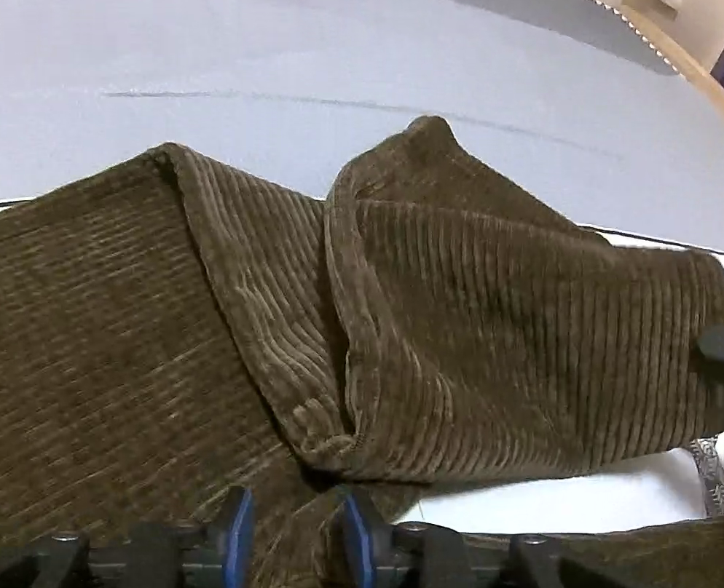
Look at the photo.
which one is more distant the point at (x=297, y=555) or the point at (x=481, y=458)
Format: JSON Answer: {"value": "point at (x=481, y=458)"}
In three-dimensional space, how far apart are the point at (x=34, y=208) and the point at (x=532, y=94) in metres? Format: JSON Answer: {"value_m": 0.512}
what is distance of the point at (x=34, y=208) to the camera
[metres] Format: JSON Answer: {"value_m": 0.250}
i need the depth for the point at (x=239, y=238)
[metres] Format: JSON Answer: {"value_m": 0.256}
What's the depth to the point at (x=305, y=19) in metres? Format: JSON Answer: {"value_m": 0.520}
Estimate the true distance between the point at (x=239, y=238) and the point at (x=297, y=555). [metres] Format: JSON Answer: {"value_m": 0.150}
